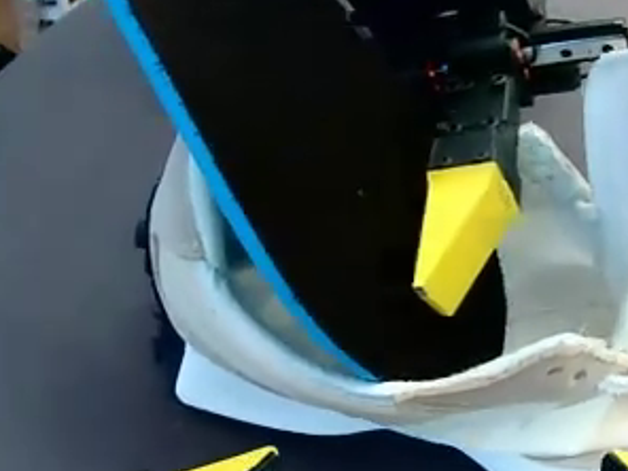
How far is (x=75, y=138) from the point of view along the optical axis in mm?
268

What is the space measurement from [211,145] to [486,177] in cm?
7.3

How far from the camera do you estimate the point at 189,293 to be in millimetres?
118

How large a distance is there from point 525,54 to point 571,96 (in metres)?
0.247

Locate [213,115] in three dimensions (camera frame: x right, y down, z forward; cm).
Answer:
(-1.9, -2.1, 7.7)

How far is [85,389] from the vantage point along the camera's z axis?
185 millimetres

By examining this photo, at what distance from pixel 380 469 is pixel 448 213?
121mm

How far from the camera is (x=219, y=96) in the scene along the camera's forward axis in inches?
3.09

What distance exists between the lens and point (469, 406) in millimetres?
110

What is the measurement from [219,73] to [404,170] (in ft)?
0.206

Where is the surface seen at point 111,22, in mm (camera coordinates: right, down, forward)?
(-199, -195, 349)

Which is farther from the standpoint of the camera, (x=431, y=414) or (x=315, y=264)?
(x=431, y=414)

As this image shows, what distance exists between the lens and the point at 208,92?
7.7 cm

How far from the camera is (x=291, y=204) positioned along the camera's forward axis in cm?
9.1

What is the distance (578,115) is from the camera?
31.5 centimetres

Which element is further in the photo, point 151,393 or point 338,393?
point 151,393

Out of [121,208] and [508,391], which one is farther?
[121,208]
